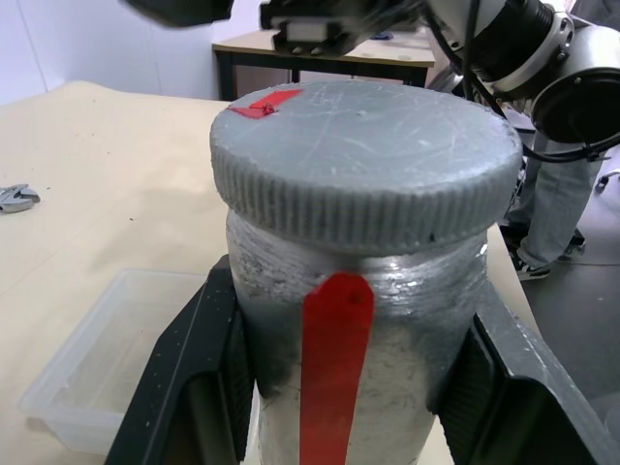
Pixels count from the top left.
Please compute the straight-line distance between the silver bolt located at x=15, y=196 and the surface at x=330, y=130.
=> Looks like 42.3 cm.
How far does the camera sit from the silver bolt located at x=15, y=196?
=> Roughly 36.6 cm.
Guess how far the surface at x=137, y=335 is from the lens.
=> It's 25.7 cm away.
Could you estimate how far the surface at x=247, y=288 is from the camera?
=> That's 6.4 cm.
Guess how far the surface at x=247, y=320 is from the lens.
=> 6.8 cm.
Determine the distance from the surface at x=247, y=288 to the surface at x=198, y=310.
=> About 1.1 cm apart.
